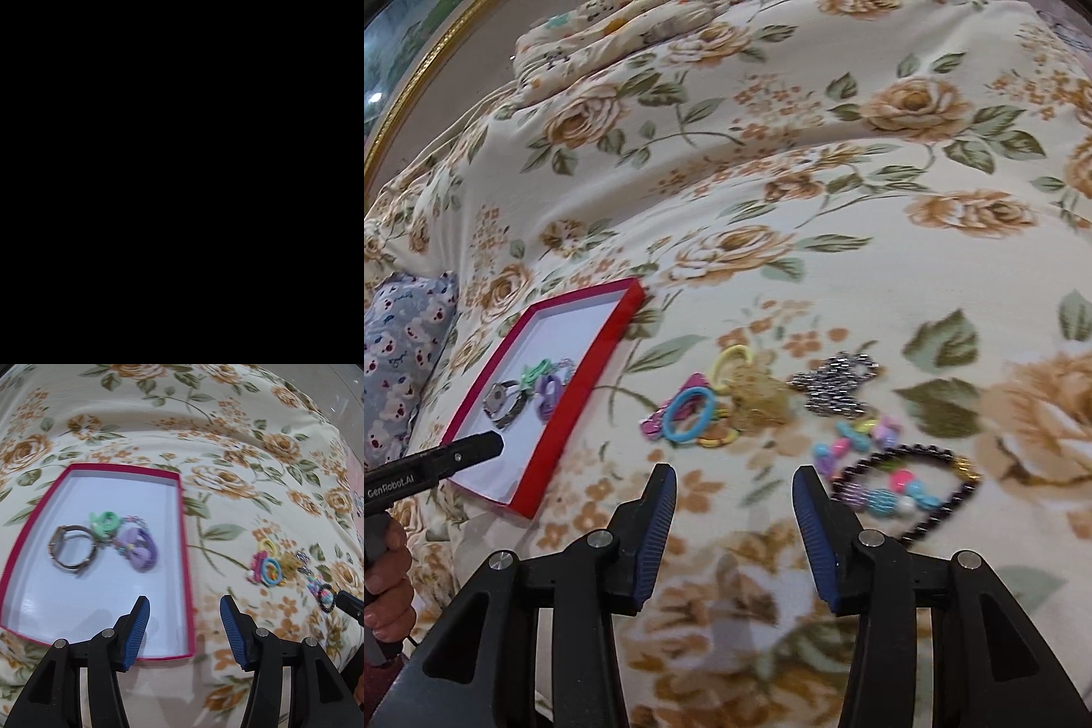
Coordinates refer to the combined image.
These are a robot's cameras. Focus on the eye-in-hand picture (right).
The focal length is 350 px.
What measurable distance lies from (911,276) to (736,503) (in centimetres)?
21.6

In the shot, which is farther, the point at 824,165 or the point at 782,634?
the point at 824,165

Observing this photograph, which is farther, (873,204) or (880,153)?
(880,153)

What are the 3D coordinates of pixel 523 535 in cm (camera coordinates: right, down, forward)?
(-16.2, 13.2, 21.1)

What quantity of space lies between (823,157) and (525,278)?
60.4 cm

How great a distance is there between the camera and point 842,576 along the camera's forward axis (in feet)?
0.215

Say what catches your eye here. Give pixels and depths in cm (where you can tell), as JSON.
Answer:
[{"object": "blue patterned pillow", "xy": [405, 347]}, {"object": "red-rimmed white tray", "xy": [589, 369], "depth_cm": 30.9}]

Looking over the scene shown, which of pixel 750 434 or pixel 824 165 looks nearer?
pixel 750 434

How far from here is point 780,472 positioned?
0.177m

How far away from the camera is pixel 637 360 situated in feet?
1.022

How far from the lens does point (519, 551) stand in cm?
20.0

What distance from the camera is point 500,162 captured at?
19.99 inches

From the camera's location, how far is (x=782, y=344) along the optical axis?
0.815 feet

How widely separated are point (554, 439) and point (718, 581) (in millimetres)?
188

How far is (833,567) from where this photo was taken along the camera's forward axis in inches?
2.69

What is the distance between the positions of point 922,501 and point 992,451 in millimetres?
47

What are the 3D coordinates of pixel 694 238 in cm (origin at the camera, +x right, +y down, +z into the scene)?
(-4.4, -16.2, 42.4)

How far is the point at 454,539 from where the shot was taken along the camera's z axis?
9.40 inches
